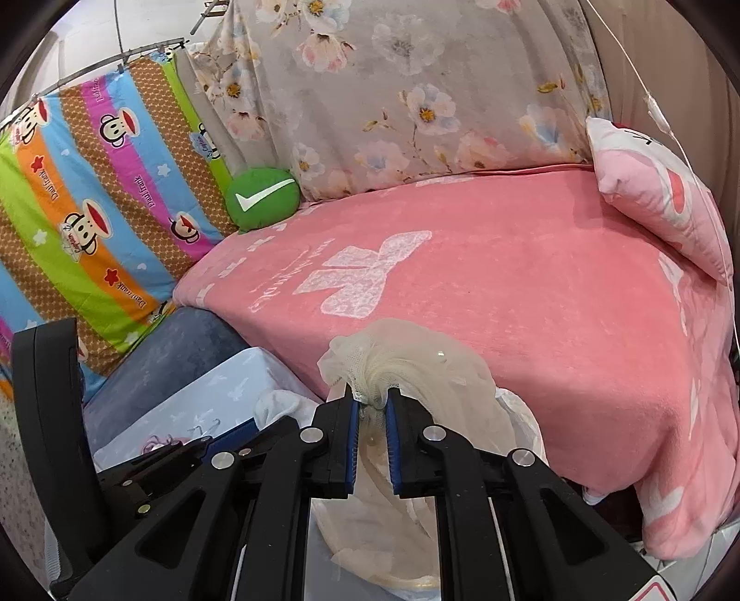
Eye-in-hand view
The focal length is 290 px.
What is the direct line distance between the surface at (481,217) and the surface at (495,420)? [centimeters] about 51.2cm
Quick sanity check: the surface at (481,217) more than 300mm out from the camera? yep
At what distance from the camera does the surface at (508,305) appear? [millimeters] about 345mm
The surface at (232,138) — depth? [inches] about 40.3in
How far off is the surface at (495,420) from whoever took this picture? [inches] about 5.2in
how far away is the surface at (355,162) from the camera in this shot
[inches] about 37.8in
